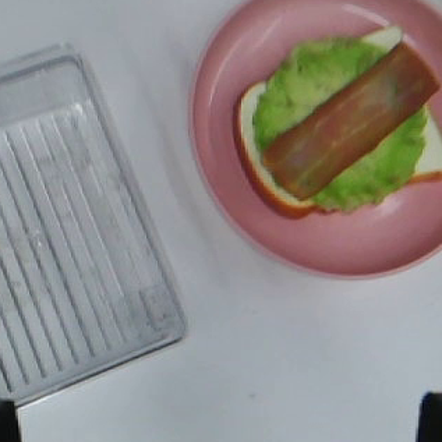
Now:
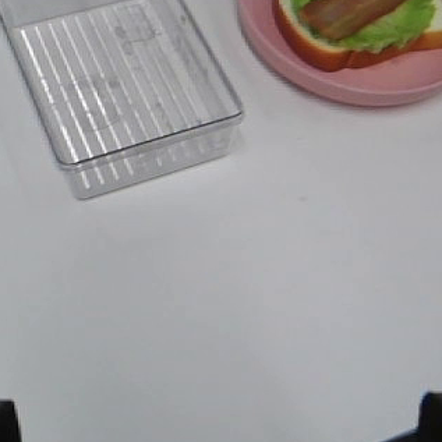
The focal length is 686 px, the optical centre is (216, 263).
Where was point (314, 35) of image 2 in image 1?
[277, 186]
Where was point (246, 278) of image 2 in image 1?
out of view
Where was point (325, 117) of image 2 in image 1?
[287, 281]
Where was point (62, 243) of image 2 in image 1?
out of view
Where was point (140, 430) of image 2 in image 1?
out of view
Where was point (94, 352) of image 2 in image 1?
out of view
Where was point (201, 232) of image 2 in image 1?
out of view
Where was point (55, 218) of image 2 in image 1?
out of view
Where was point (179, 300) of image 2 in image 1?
out of view
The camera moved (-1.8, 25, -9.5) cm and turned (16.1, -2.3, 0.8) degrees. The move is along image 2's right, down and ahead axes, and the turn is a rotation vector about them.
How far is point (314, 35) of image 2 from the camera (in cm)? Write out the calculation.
In image 1: (277, 186)
Lens distortion: small
Without the rotation = (277, 186) rotated by (-16.1, 2.3, -0.8) degrees = (306, 379)
Parallax in y = 379 - 35 = 344 px
Pixels from centre = 379 - 263 = 116 px
Depth = (focal length × move down - pixels from centre × move ahead) / parallax = (686 × 25 - 116 × (-9.5)) / 344 = (17150 - (-1102)) / 344 = 18252 / 344 = 53.1 cm
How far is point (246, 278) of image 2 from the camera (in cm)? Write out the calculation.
In image 1: out of view, so can't triangulate
Depth by eye ≈ 46.4 cm
